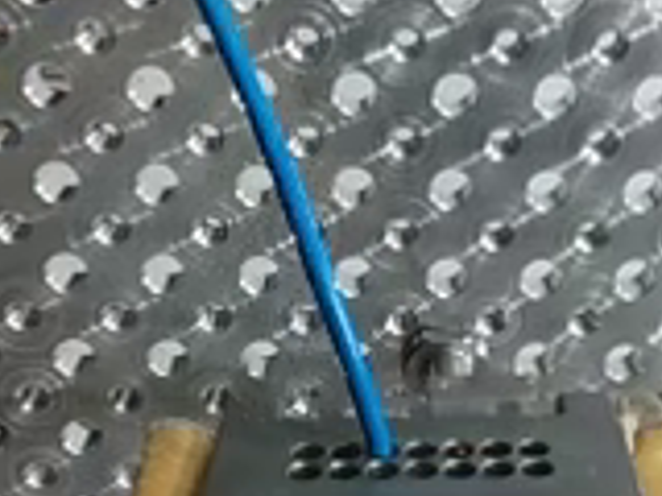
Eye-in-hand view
Can you tell how far point column 213, row 225 is from the camera (m)? Digits only.
0.261
I'd like to know the distance between point column 204, row 411 and point column 655, row 163. In m, please. Digits only.
0.111
distance from camera to point column 138, row 369 (m)? Digits only.
0.272
Is point column 655, row 163 in excess of 0.13 metres from the lens? (Y/N)
Y
Camera distance of point column 374, row 22 (m)? Digits only.
0.242
dist point column 138, row 369 to point column 589, row 295 (m)? Digits only.
0.099
Work out how far point column 204, row 411 is from the camera's viewpoint. In m, please. Digits only.
0.276
Estimate how far point column 155, row 303 lies from point column 374, row 22 in the physical scene. In m, please. Digits only.
0.076
